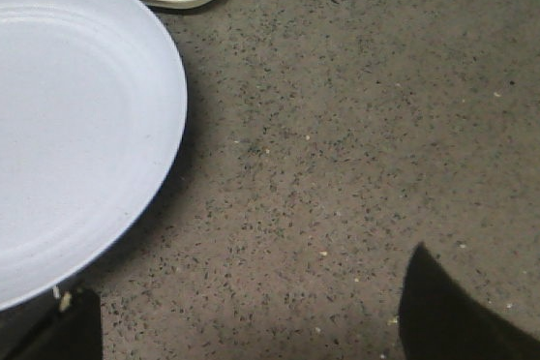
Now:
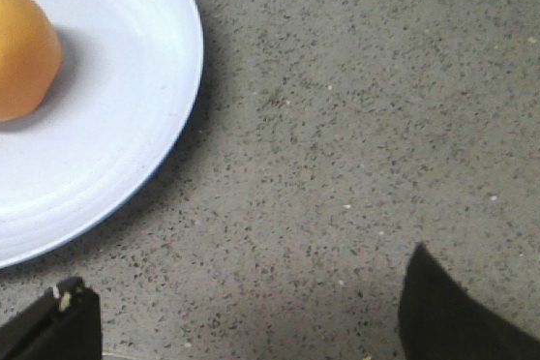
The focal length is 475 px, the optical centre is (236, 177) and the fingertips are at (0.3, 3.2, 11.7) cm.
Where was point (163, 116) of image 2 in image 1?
[148, 164]
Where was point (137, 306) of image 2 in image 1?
[116, 354]
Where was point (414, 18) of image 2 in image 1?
[387, 73]
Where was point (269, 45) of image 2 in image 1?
[250, 96]
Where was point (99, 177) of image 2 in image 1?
[82, 224]
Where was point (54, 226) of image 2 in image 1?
[36, 274]
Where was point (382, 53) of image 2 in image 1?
[357, 105]
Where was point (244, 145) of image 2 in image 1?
[225, 192]
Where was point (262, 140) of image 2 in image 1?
[243, 188]
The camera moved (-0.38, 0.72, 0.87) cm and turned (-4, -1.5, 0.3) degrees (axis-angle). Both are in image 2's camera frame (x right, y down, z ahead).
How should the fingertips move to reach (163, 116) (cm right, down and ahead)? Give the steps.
In image 1: (148, 164)
Lens distortion: small
Corrected for the turn = (148, 164) rotated by (4, 1.5, -0.3) degrees = (160, 131)
Parallax in y = 131 − 116 = 15 px
Pixels from centre = 131 − 177 = -46 px
Depth = (focal length × move down − pixels from centre × move ahead) / parallax = (475 × 0.72 − (-46) × 0.87) / 15 = (342 − (-40.02)) / 15 = 382.02 / 15 = 25.5 cm
Right of the camera = (x − centre x) × depth / focal length = (163 − 236) × 25.5 / 475 = -3.9 cm
Down from the camera = (y − centre y) × depth / focal length = (116 − 177) × 25.5 / 475 = -3.3 cm
Offset = (right, down, depth) − fingertips = (-3.9, -3.3, 25.5) − (0.3, 3.2, 11.7) = (-4.2, -6.5, 13.8) cm
Between the fingers? no
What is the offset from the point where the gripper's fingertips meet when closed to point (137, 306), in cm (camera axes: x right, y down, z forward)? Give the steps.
In image 1: (116, 354)
Lens distortion: small, but the parallax is too slight for a reliable depth
Estimated depth ≈ 22.3 cm
Right of the camera = (x − centre x) × depth / focal length = (137 − 236) × 22.3 / 475 = -4.6 cm
Down from the camera = (y − centre y) × depth / focal length = (306 − 177) × 22.3 / 475 = 6.1 cm
Offset = (right, down, depth) − fingertips = (-4.6, 6.1, 22.3) − (0.3, 3.2, 11.7) = (-4.9, 2.9, 10.6) cm
Between the fingers? no
